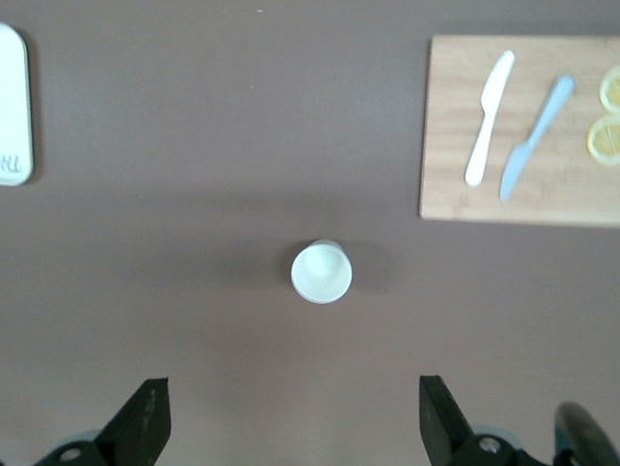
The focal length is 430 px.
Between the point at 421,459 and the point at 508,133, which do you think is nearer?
the point at 508,133

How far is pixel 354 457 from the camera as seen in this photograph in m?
0.686

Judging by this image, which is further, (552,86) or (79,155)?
(79,155)

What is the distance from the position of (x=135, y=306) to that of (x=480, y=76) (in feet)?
1.982

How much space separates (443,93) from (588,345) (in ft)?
1.404

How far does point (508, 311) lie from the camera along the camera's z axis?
61.3 centimetres

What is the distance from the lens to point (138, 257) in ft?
2.135

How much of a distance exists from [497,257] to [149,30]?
1.908 feet

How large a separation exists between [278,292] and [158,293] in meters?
0.188

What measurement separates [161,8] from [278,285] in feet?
1.375

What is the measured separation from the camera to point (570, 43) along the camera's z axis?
531 mm

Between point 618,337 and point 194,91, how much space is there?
2.322 ft

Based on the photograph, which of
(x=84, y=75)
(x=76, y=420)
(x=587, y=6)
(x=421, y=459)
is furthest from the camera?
(x=76, y=420)

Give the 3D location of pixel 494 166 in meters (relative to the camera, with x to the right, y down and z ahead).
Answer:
(0.252, -0.091, 0.570)

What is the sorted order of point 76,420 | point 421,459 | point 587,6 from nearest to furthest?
point 587,6
point 421,459
point 76,420

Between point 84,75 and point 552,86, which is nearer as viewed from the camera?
point 552,86

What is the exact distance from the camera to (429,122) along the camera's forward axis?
56.7cm

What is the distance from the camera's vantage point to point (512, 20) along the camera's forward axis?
1.758 ft

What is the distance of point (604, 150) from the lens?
0.553 m

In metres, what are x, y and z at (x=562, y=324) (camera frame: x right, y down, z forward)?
(0.371, 0.134, 0.609)

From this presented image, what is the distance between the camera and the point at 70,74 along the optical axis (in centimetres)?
60.4

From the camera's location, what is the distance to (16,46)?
1.947ft

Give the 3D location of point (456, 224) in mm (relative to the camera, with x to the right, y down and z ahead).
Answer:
(208, -12, 596)
